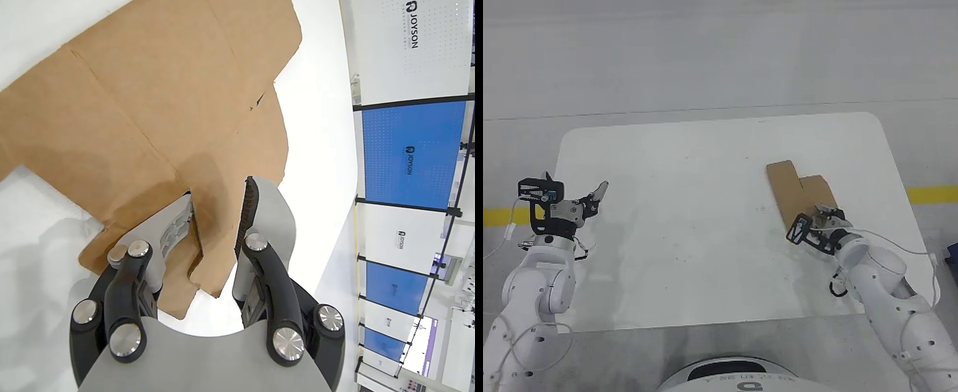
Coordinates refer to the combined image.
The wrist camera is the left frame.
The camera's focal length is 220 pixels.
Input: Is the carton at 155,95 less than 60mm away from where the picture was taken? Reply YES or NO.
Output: NO
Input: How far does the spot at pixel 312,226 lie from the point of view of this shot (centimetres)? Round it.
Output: 30cm
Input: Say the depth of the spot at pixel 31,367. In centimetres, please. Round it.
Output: 8cm
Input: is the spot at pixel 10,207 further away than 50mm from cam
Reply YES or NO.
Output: YES
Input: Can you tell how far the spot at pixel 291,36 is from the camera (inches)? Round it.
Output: 8in
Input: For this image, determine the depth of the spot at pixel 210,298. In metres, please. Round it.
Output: 0.16m
